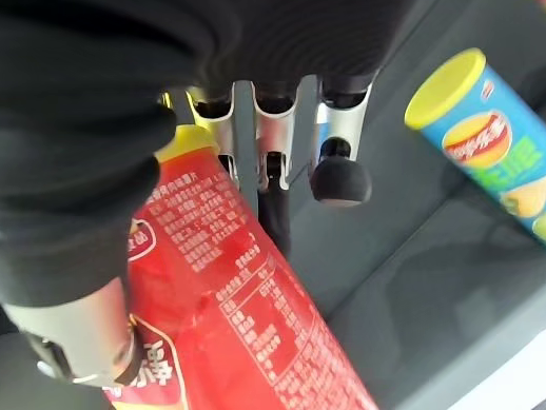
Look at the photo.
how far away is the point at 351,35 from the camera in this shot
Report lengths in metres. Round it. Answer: ~0.07 metres.
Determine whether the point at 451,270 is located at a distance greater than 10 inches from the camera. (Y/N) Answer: Y.
